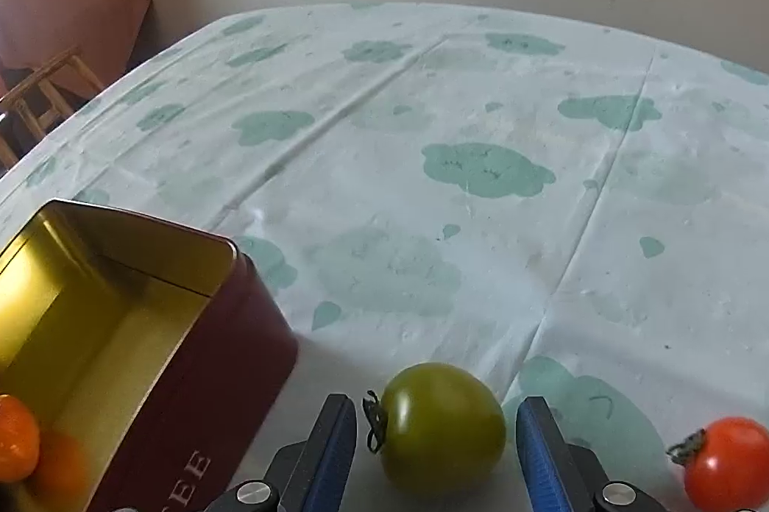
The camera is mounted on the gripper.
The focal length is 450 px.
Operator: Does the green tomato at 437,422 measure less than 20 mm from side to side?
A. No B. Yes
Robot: A
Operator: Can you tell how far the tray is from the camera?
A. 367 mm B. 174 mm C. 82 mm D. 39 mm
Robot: B
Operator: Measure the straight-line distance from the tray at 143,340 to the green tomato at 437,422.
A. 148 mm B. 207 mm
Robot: A
